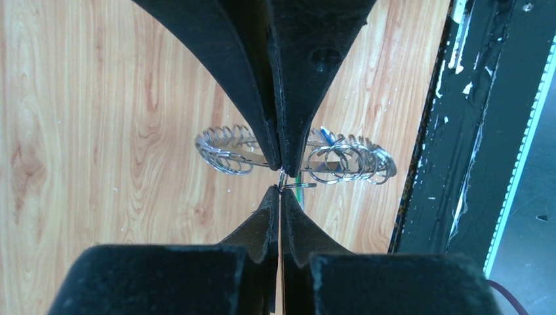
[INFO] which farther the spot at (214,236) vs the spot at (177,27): the spot at (214,236)
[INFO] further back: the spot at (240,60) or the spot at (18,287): the spot at (18,287)
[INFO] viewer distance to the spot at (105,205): 43 centimeters
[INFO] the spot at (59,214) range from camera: 44 centimeters
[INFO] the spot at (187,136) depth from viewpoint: 40 centimeters
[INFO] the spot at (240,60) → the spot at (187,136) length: 34 centimeters
